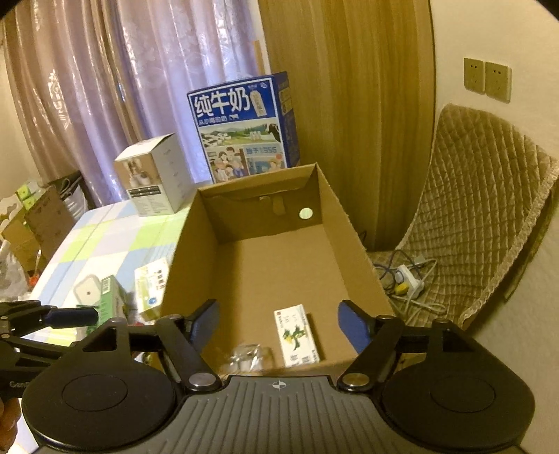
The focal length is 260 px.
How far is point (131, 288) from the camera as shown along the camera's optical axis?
463 millimetres

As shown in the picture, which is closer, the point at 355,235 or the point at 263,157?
the point at 355,235

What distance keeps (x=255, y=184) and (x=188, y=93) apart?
0.323 metres

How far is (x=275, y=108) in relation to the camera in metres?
0.496

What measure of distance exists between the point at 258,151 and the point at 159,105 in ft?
3.739

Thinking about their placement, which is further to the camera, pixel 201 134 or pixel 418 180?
pixel 418 180

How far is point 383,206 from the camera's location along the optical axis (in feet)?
2.872

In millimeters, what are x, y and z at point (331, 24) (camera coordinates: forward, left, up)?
(496, -137, 565)

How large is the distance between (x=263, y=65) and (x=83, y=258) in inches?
35.87

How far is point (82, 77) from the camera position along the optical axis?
1.025 meters

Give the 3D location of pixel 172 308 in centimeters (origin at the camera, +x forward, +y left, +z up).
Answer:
(25.7, 11.3, -7.0)

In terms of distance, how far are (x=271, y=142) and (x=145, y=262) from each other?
38.4 cm

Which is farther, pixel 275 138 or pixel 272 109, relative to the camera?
pixel 275 138

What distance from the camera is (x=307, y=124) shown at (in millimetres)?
677

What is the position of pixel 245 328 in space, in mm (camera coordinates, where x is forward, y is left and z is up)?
(361, 47, -122)

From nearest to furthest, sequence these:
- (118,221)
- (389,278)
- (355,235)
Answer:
(355,235)
(118,221)
(389,278)

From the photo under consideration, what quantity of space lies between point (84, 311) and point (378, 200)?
878 millimetres

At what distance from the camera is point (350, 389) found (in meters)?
0.054

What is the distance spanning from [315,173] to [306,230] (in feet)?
0.385

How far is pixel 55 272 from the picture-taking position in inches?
21.48

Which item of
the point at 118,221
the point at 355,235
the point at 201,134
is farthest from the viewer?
the point at 118,221

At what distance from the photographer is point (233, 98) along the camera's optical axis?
0.506m

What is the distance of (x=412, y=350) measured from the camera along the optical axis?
0.248 feet
